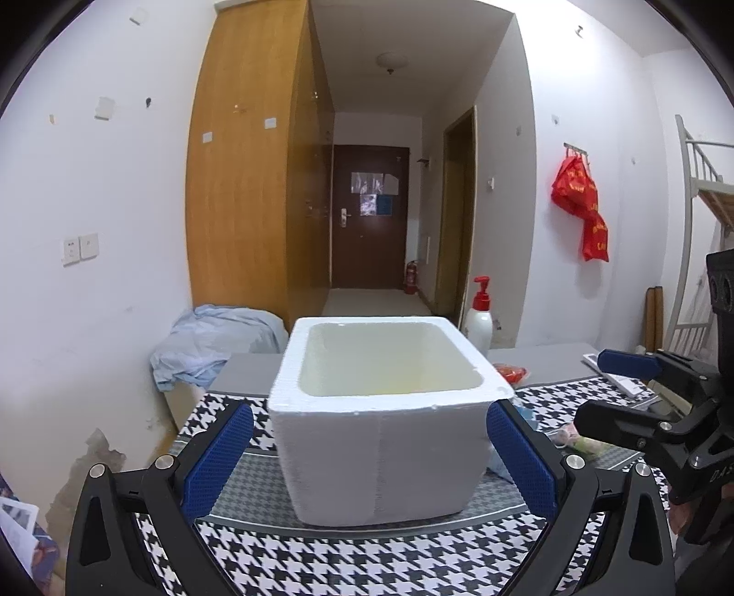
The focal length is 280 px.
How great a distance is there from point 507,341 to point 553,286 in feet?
1.44

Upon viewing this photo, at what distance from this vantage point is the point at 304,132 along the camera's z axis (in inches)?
58.75

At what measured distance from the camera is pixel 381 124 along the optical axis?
3208 mm

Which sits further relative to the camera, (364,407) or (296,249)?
(296,249)

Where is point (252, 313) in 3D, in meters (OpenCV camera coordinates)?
(-0.599, -0.027, 1.360)

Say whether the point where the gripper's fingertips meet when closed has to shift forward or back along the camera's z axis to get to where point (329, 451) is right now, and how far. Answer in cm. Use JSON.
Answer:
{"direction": "forward", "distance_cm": 5.0}

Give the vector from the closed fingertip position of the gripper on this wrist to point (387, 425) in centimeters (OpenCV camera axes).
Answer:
(1.2, 3.6, 4.7)

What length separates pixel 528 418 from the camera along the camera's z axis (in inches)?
10.28

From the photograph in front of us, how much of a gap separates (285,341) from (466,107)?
92.84 inches

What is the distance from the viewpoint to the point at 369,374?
34.4cm

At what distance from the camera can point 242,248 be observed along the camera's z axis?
1315mm

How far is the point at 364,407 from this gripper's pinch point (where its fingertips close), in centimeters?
4.9

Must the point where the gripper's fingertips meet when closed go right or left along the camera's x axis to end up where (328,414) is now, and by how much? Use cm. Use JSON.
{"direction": "left", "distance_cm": 2.6}

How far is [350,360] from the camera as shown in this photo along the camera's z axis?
33.5 cm

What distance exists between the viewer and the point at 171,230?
1.11 meters

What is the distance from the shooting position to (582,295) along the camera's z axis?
1377 millimetres

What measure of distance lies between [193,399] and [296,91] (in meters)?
1.59

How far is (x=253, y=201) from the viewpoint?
4.047 ft

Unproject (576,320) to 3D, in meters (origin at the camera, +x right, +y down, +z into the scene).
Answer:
(1.306, 0.007, 1.434)

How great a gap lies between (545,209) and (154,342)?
204.5cm

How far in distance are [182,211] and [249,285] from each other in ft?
1.89

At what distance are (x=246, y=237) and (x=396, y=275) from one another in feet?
9.40

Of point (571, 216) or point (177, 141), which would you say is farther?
point (571, 216)

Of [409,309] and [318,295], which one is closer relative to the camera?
[318,295]

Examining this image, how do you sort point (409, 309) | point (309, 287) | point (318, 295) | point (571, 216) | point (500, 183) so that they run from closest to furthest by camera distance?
point (571, 216), point (500, 183), point (309, 287), point (318, 295), point (409, 309)

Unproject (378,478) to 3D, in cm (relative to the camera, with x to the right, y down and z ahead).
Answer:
(0.7, 12.5, 19.7)

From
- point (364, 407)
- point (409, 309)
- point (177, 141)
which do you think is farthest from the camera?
point (409, 309)
